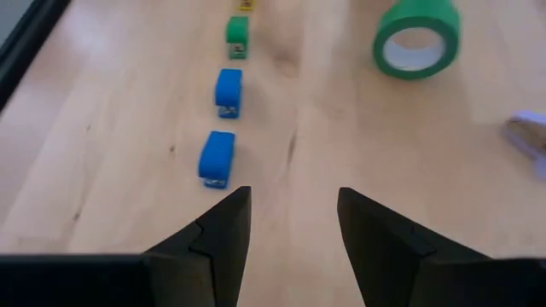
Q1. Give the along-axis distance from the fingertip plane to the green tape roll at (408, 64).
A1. ~5.6in

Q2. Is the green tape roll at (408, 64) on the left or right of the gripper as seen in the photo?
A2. right

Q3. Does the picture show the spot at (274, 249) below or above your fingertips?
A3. below

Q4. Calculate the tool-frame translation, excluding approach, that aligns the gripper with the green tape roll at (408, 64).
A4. right by 4.0in, then up by 1.8in

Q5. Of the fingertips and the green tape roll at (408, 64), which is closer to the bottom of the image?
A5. the fingertips

